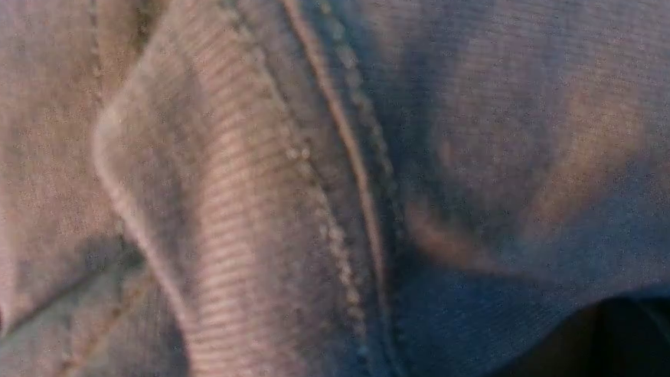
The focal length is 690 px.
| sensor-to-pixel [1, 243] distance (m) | 0.100 |
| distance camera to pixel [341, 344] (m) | 0.086 |
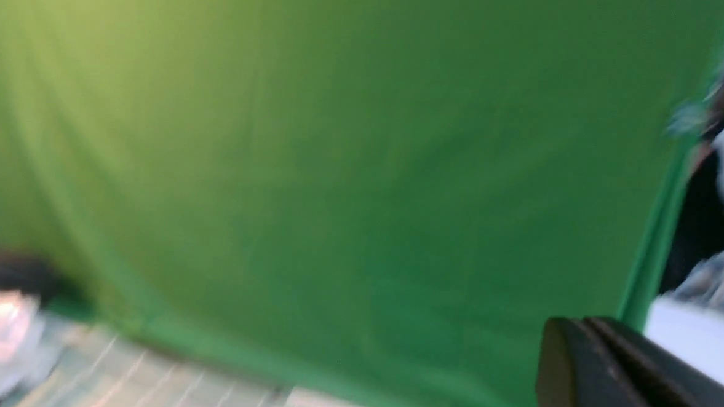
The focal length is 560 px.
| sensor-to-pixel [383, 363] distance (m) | 0.792 |
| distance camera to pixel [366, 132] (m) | 0.697 |
